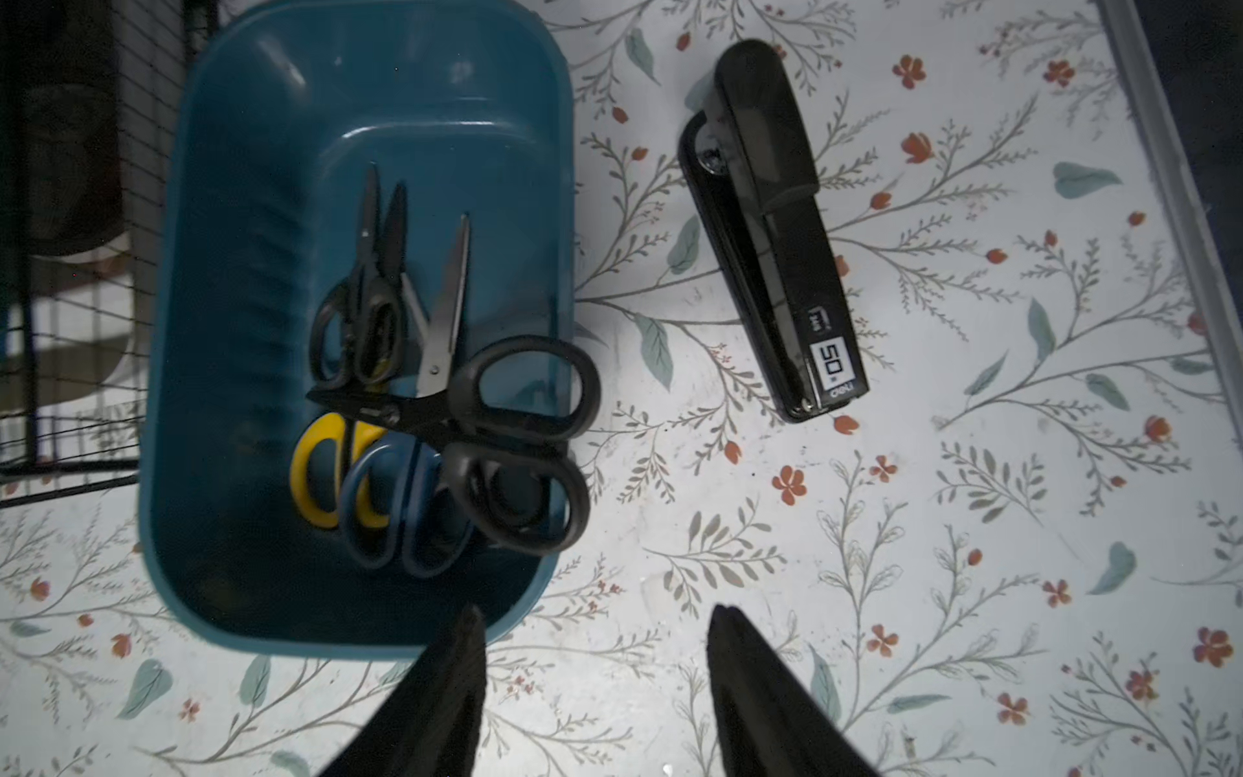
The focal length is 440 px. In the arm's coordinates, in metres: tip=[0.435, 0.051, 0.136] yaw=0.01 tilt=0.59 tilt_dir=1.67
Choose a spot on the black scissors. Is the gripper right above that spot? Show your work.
Black scissors: pixel (489, 443)
Going straight down, the gripper lands at: (629, 524)
Offset right in the picture ≈ -0.052 m
Offset up in the picture ≈ 0.039 m
Picture right, in the arm's axes = (cos(yaw), sin(yaw)) = (cos(0.01), sin(0.01)) = (1.000, 0.010)
Picture up, in the arm's axes = (-sin(yaw), cos(yaw)) = (-0.010, 1.000)
Move = offset right * picture right + offset up * picture up = -0.052 * (1.000, 0.010) + 0.039 * (-0.010, 1.000) = (-0.052, 0.038) m
Target = tip + move = (0.435, 0.051) + (-0.052, 0.038) = (0.383, 0.089) m
Distance to move = sqrt((-0.052)^2 + 0.038^2) = 0.064 m
Lined up (within 0.02 m)? 0.064 >= 0.02, so no
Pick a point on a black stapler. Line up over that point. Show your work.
Black stapler: pixel (744, 149)
Going straight down, the gripper lands at: (629, 524)
Offset right in the picture ≈ 0.046 m
Offset up in the picture ≈ 0.147 m
Picture right, in the arm's axes = (cos(yaw), sin(yaw)) = (cos(0.01), sin(0.01)) = (1.000, 0.010)
Picture up, in the arm's axes = (-sin(yaw), cos(yaw)) = (-0.010, 1.000)
Move = offset right * picture right + offset up * picture up = 0.046 * (1.000, 0.010) + 0.147 * (-0.010, 1.000) = (0.045, 0.147) m
Target = tip + move = (0.435, 0.051) + (0.045, 0.147) = (0.480, 0.198) m
Distance to move = sqrt(0.045^2 + 0.147^2) = 0.154 m
Already lined up (within 0.02 m)? 0.154 >= 0.02, so no
